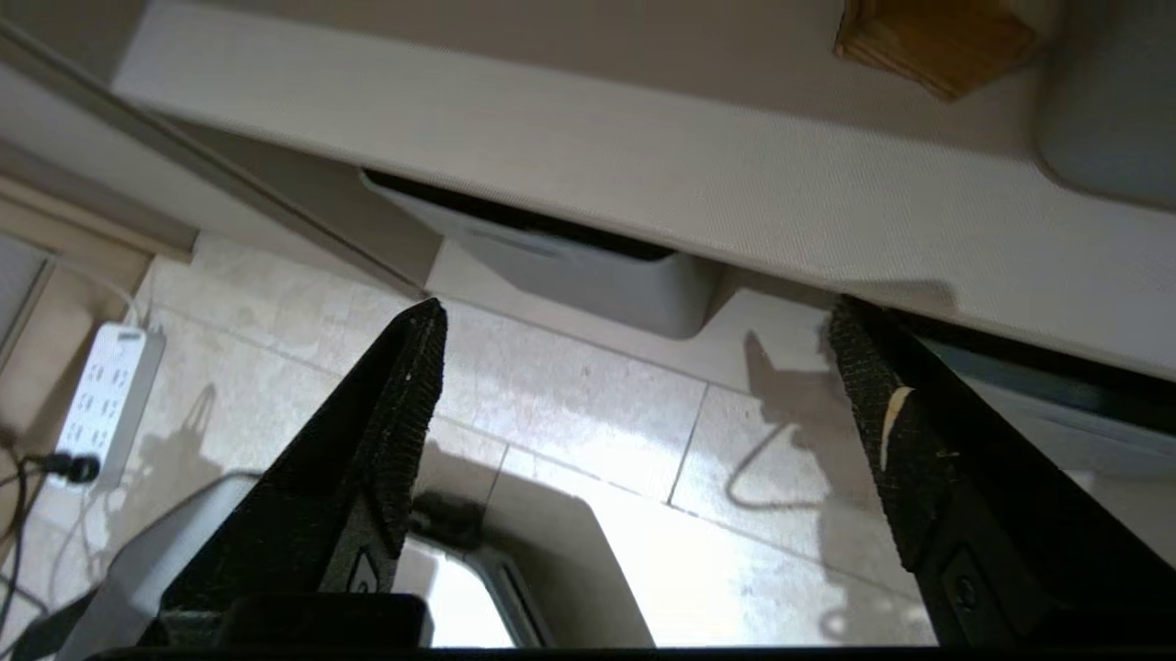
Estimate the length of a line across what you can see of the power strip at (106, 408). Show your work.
Real size ≈ 9.8 cm
Endpoints: (73, 397), (139, 420)
Size in pixels = √((139 - 73)² + (420 - 397)²) = 70 px
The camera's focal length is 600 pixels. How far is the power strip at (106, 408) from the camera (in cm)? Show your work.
Depth = focal length × real size / size in pixels = 600 × 9.8 / 70 = 84.0 cm
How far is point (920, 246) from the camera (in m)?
0.233
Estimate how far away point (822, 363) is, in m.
0.629
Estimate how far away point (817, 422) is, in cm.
63.5
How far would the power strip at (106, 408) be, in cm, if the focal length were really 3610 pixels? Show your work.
Depth = focal length × real size / size in pixels = 3610 × 9.8 / 70 = 505.4 cm
